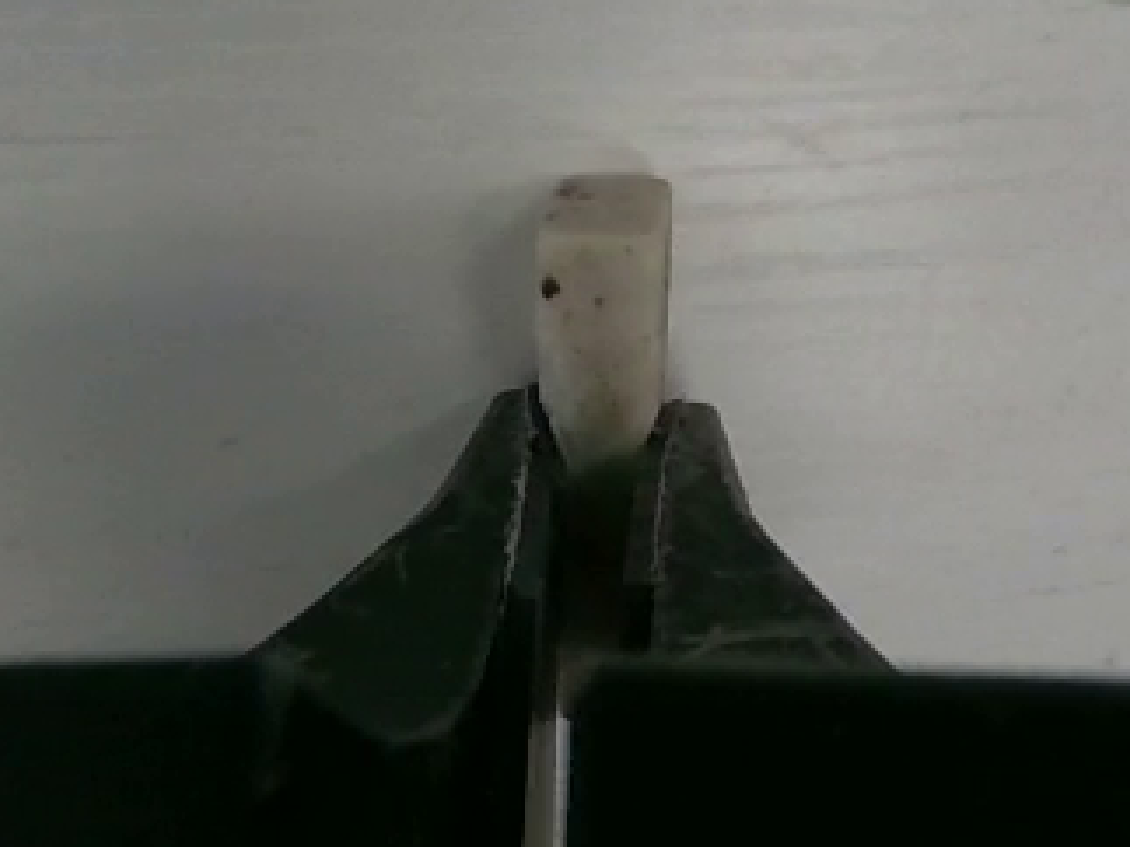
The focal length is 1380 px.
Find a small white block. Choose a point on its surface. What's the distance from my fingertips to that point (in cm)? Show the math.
Where the fingertips would meet: pixel (616, 430), depth ≈ 14.9 cm
Small white block: pixel (603, 229), depth ≈ 13.2 cm
Ahead = object depth - fingertip depth = 13.2 - 14.9 = -1.7 cm
Right of the fingertips ≈ -0.1 cm
Down from the fingertips ≈ -2.1 cm
Straight-line distance = √(ahead² + right² + down²) = √((-1.7)² + (-0.1)² + (-2.1)²) = 2.7 cm
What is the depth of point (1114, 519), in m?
0.170
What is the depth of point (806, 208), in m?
0.146
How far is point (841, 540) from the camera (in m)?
0.162
